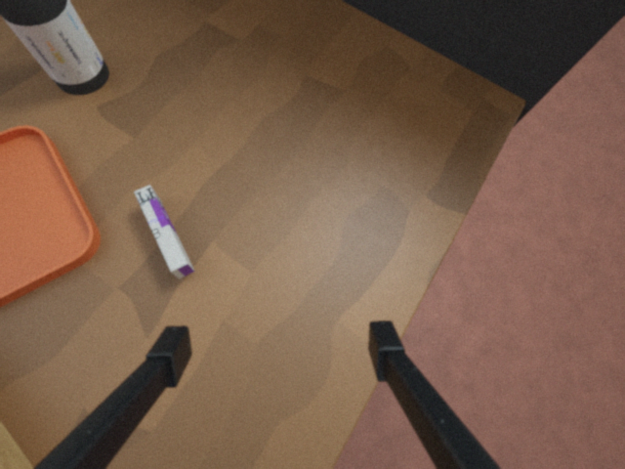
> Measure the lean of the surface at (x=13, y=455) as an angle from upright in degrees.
0
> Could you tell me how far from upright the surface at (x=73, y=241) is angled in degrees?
90
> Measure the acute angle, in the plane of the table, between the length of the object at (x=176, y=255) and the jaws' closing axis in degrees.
61
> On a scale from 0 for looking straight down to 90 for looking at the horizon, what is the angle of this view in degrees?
21
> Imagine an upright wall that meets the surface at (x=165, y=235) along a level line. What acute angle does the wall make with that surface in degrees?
90
